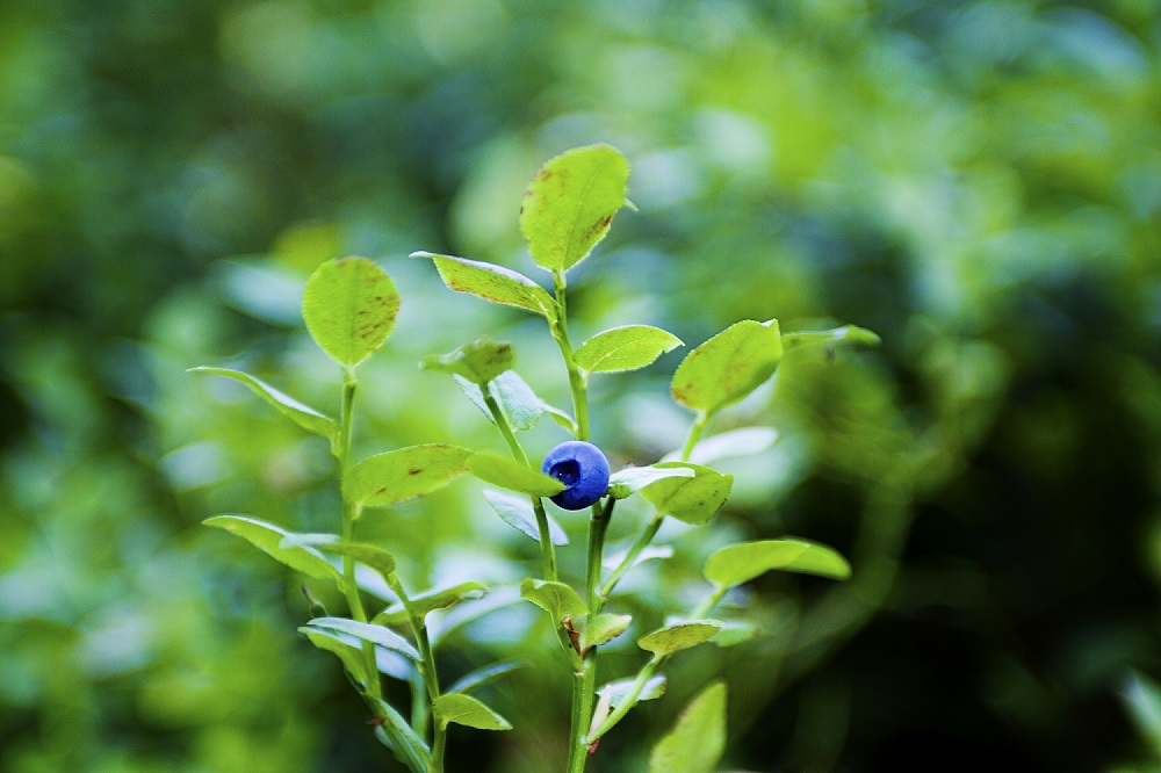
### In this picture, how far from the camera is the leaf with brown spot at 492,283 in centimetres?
16.7

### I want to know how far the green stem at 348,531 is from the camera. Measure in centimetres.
17.3

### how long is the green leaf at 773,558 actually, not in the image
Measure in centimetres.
1.8

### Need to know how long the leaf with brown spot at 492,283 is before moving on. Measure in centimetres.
1.8

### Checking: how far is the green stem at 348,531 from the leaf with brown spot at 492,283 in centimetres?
3.5

